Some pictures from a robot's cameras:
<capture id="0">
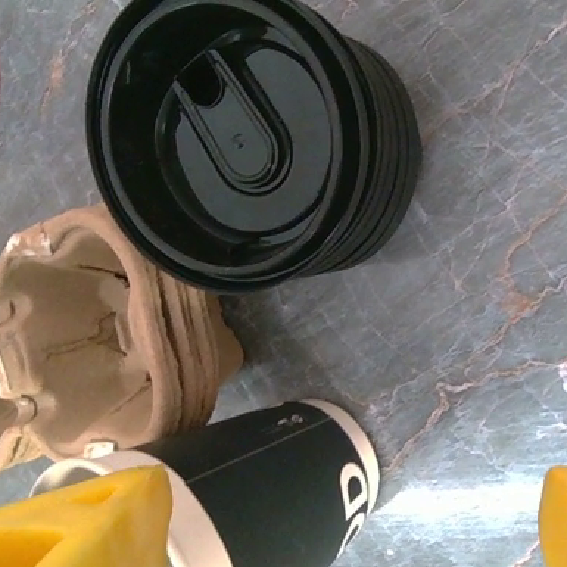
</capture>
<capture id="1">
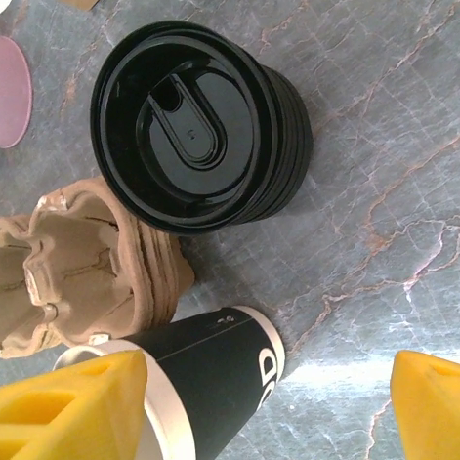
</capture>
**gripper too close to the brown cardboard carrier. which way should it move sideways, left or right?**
right

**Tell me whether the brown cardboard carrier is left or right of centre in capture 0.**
left

